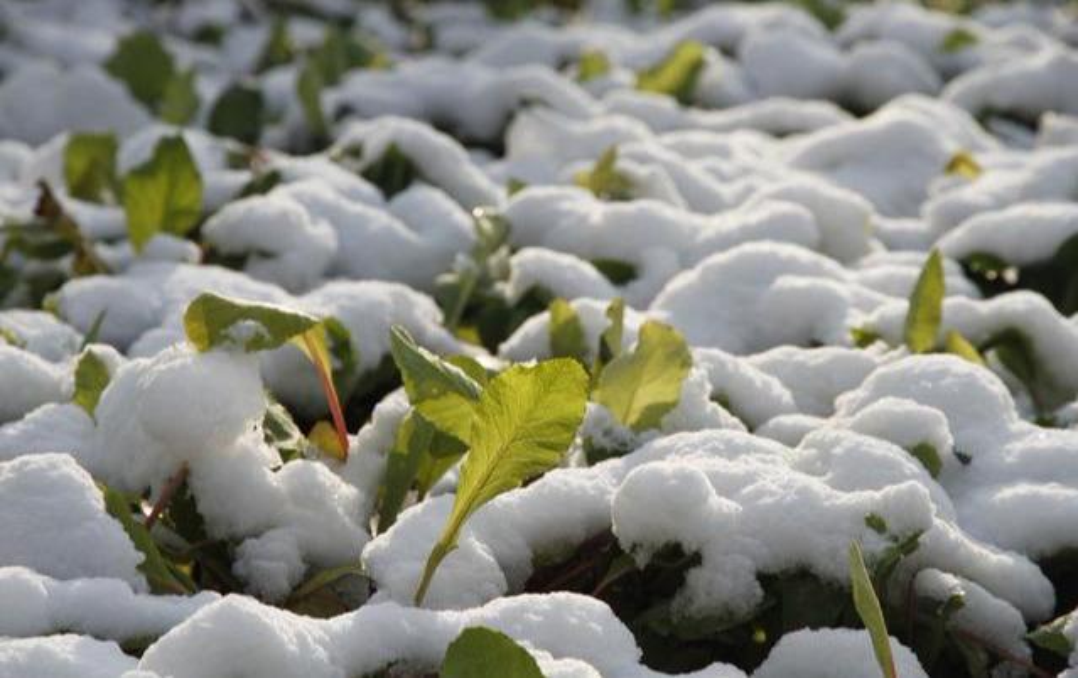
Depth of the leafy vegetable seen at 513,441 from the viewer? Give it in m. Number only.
1.07
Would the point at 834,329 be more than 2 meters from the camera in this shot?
no
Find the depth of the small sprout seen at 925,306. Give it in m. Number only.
1.34
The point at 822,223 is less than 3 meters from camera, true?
yes
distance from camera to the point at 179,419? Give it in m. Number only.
1.12
